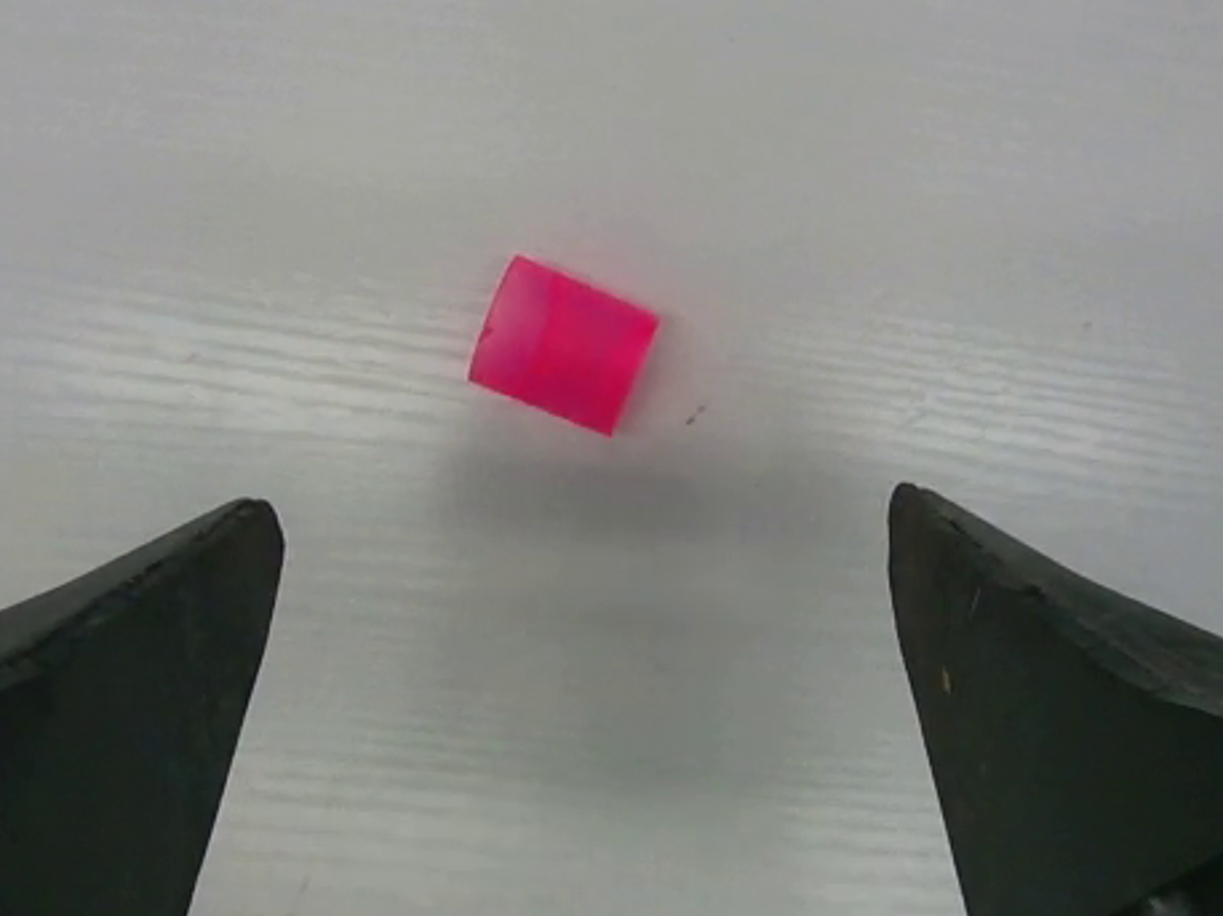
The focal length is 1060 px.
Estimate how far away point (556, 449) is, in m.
0.21
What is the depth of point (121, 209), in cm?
21.1
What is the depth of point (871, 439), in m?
0.21
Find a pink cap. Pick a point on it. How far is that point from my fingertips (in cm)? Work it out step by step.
Where the fingertips would meet: at (579, 518), depth: about 14.9 cm
Pink cap: at (562, 345), depth: about 19.6 cm
Forward = object depth - fingertip depth = 19.6 - 14.9 = 4.7 cm
Right of the fingertips: about -0.5 cm
Down from the fingertips: about -2.6 cm
Distance = sqrt(forward^2 + right^2 + down^2) = sqrt(4.7^2 + (-0.5)^2 + (-2.6)^2) = 5.4 cm
